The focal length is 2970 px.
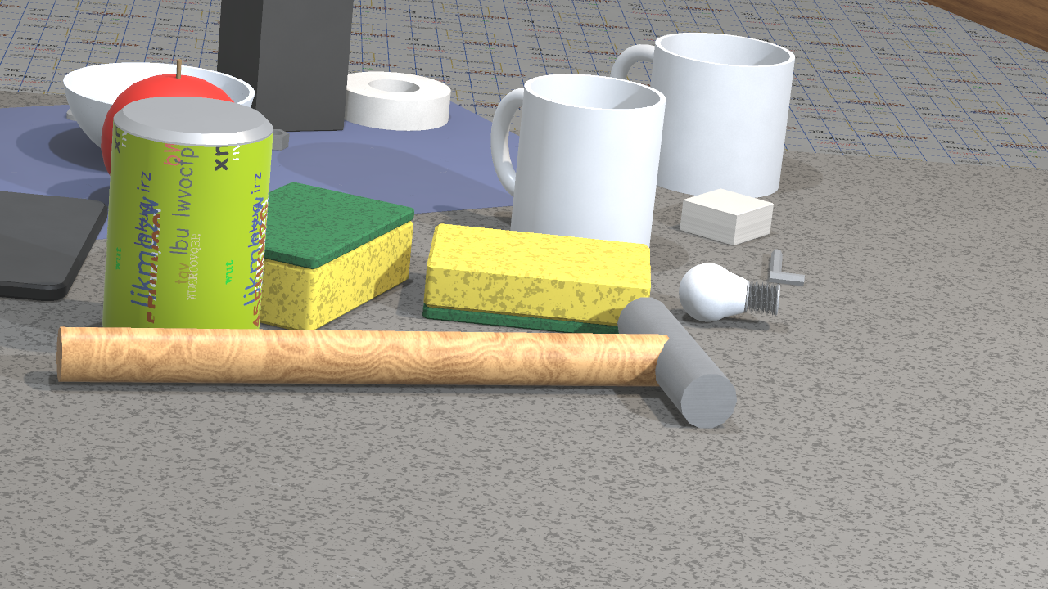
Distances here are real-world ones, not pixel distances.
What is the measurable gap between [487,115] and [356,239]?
290.2 cm

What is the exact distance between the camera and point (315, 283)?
1430 mm

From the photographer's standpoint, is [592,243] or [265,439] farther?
[592,243]

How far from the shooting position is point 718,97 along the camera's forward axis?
1.723 metres

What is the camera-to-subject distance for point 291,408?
1338 millimetres

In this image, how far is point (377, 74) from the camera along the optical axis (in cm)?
186.9

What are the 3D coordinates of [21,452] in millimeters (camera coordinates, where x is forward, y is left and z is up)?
(1257, 212, -67)

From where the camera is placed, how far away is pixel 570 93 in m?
1.617

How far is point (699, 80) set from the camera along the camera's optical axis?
172.3cm

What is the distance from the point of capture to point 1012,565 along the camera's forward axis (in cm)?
124.1

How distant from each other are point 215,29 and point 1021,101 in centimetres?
129.1

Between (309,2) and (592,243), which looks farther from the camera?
(309,2)

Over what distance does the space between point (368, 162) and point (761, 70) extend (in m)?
0.236

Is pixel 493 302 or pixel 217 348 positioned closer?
pixel 217 348

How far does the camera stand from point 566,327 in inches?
58.09

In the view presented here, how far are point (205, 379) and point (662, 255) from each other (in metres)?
0.355

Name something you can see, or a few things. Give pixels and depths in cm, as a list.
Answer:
- block [726, 217]: 164.8 cm
- can [187, 214]: 135.9 cm

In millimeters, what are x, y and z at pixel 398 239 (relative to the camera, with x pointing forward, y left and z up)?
(1509, 64, 28)
